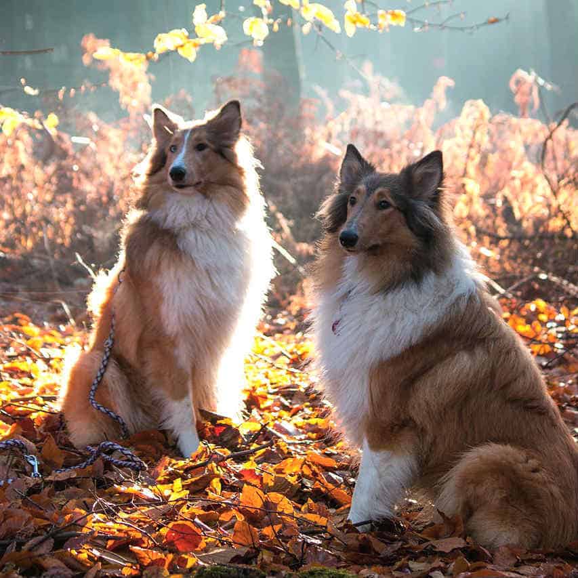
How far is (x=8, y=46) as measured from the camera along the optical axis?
60.2 feet

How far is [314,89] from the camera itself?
25.3m

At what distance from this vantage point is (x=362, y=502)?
364cm

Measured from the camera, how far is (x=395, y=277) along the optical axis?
3834mm

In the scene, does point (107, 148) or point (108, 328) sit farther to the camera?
point (107, 148)

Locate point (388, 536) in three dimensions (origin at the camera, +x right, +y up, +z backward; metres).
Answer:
(0.52, -1.30, -3.55)

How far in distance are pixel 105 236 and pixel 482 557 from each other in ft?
28.2

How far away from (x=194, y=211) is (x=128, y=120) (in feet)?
37.0

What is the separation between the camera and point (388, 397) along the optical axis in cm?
366

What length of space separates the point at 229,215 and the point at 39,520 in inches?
110

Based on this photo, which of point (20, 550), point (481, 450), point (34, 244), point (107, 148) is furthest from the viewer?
point (107, 148)

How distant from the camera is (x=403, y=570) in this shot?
311cm

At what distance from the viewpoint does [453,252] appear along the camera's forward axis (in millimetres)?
3871

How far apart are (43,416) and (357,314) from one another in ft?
8.80

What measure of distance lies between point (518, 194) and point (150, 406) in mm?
7700

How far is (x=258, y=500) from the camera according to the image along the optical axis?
349 cm

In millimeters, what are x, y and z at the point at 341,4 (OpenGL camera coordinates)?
(912, 4976, -11789)

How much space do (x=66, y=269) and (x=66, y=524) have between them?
7.98 metres

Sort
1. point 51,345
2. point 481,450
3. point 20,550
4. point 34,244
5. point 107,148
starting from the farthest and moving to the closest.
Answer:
point 107,148 → point 34,244 → point 51,345 → point 481,450 → point 20,550

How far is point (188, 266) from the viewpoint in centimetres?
500

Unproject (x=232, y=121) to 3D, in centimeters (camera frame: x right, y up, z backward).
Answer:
(-45, 135, -543)

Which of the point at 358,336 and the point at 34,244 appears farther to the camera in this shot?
the point at 34,244

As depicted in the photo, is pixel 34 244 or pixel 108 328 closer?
pixel 108 328
